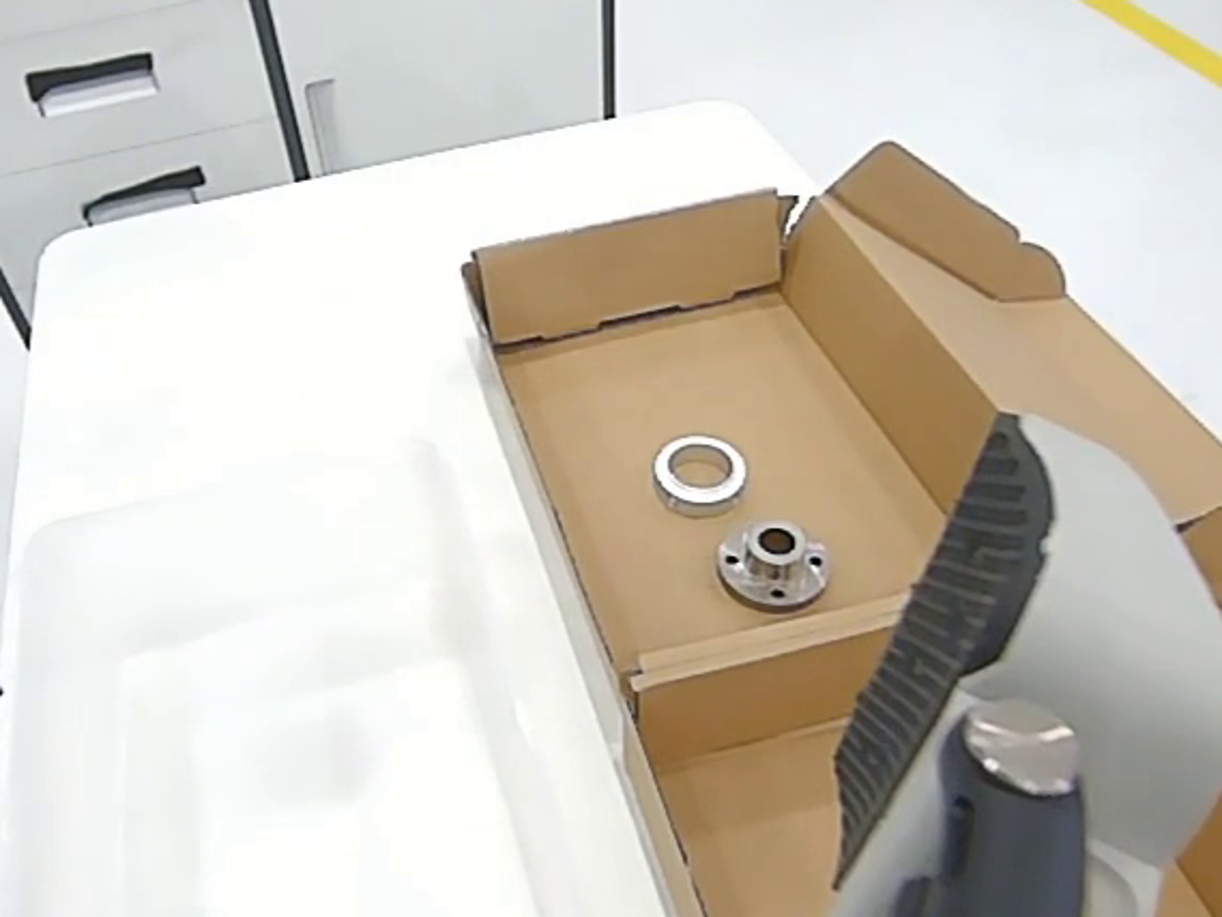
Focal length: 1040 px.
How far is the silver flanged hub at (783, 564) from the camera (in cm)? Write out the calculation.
True size ≈ 5.6 cm
Endpoints: (718, 564), (827, 564)
Size in the image = 827 - 718 = 109 px
Distance from the camera = focal length × true size / size in the image = 1040 × 5.6 / 109 = 53.4 cm
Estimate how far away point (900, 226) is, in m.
0.693
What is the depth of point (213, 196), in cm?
116.8
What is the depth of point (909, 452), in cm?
57.5
